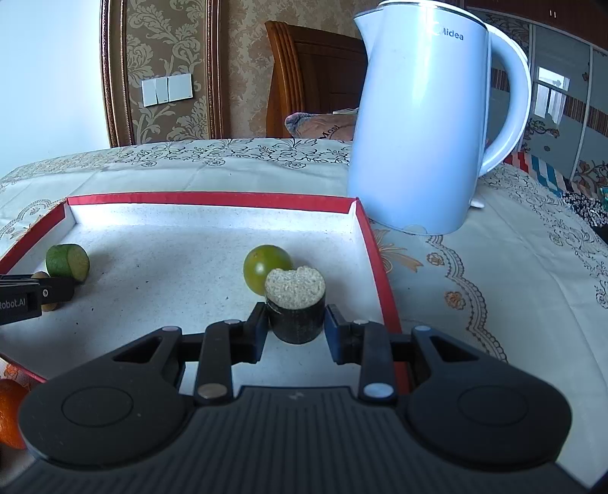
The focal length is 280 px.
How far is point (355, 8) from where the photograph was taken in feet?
3.681

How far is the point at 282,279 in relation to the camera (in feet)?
0.486

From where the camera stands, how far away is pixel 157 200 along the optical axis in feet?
0.799

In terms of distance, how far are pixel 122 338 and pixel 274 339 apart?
3.93 inches

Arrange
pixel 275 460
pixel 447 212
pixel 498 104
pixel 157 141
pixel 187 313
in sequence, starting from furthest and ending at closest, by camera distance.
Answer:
pixel 498 104, pixel 157 141, pixel 447 212, pixel 187 313, pixel 275 460

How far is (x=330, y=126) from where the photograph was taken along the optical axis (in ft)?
3.084

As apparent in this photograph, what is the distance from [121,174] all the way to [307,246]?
338 millimetres

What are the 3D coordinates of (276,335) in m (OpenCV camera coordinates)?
(-0.011, 0.057, 0.161)

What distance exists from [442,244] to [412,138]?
10.6 centimetres

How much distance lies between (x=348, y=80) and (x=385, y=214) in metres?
1.181

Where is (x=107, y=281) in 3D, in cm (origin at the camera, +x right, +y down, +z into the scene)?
(-15.1, 3.3, 19.1)

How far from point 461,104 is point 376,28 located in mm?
109

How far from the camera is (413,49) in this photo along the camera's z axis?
19.3 centimetres

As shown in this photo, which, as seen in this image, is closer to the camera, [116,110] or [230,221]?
[230,221]

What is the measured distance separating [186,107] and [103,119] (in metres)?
0.291

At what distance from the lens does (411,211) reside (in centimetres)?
26.0

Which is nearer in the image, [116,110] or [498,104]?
[116,110]

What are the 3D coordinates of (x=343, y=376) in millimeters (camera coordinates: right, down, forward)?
(27, 75, 141)

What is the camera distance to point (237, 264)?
0.213 meters

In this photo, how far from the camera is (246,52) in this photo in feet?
3.008

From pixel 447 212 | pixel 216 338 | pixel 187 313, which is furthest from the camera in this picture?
pixel 447 212

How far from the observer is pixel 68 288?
0.163 metres

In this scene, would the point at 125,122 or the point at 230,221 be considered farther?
the point at 125,122
